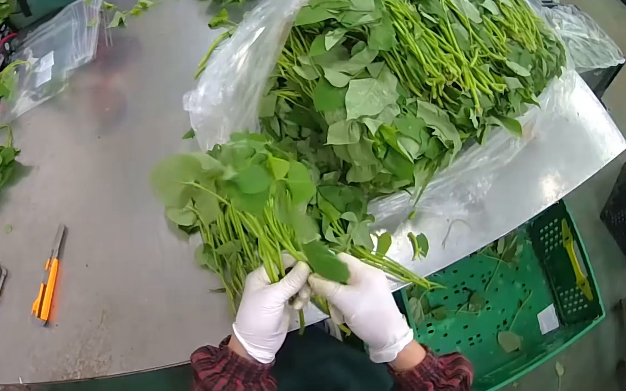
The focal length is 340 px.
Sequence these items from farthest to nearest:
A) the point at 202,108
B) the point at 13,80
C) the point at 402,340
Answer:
the point at 13,80
the point at 202,108
the point at 402,340

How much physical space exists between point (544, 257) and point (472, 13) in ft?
2.871

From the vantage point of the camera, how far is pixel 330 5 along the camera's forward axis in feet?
1.508

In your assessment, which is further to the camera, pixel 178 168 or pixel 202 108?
pixel 202 108

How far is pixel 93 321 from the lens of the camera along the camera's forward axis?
475 mm

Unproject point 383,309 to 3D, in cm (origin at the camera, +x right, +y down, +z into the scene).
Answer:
(7.0, 11.3, 32.0)

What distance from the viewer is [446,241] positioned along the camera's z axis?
0.556m

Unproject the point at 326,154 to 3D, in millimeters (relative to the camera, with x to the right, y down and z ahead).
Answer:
(23, -70, 589)

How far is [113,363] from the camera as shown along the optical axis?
1.469ft

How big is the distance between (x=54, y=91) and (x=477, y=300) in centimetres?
138.6

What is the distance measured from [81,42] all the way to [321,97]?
34.13 inches

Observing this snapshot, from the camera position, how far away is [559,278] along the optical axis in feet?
2.905

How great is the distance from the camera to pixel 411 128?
1.489ft

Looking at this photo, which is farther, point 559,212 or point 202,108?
point 559,212

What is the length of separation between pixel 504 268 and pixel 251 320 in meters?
0.937

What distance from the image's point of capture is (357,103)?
1.497ft

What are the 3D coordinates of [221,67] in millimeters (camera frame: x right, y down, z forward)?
(-165, -232, 575)

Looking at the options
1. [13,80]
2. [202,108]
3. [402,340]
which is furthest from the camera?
[13,80]

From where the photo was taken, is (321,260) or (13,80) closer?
(321,260)

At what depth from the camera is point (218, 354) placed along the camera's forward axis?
13.08 inches

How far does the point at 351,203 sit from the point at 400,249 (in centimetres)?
11.3

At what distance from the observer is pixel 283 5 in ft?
1.635

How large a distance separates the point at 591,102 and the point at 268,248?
967 mm
